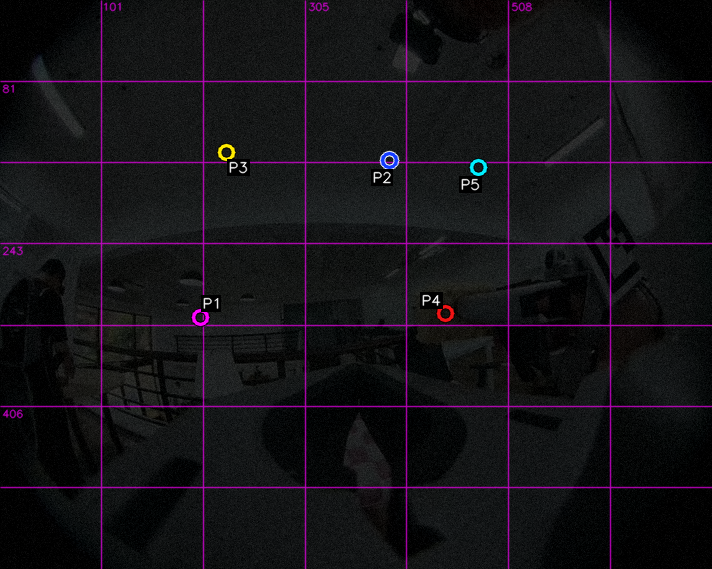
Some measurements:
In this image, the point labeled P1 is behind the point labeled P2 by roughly 11 ft.
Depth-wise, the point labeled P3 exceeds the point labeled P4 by 4 ft.
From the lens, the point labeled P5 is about 8 ft away.
